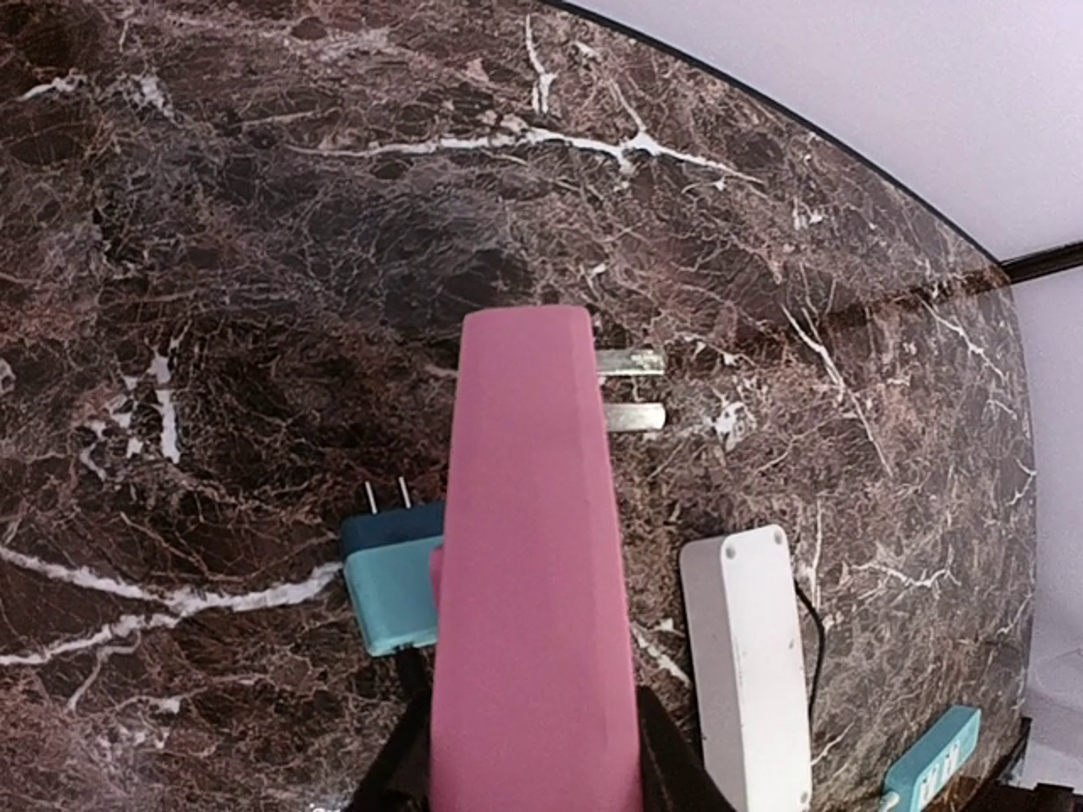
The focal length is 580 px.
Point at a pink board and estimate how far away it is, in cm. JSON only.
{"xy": [535, 731], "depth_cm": 7.2}
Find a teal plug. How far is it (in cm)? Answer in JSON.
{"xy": [916, 779], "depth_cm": 33.1}
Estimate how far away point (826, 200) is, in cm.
38.7
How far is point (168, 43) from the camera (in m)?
0.187
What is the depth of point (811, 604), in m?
0.317
